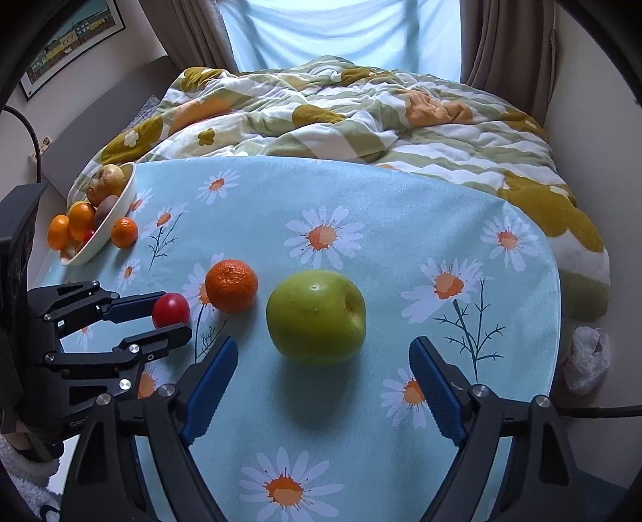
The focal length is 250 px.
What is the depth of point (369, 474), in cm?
10.6
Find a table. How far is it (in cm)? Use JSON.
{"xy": [401, 209], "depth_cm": 18.8}
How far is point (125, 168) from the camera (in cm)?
28.4
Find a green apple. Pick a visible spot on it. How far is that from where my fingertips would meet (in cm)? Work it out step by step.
Where the fingertips would meet: pixel (323, 342), depth ≈ 12.9 cm
Green apple: pixel (316, 316), depth ≈ 10.8 cm
Forward = object depth - fingertip depth = 10.8 - 12.9 = -2.1 cm
Right of the fingertips ≈ -0.3 cm
Down from the fingertips ≈ -1.8 cm
Straight-line distance = √(forward² + right² + down²) = √((-2.1)² + (-0.3)² + (-1.8)²) = 2.8 cm
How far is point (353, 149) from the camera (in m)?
0.466
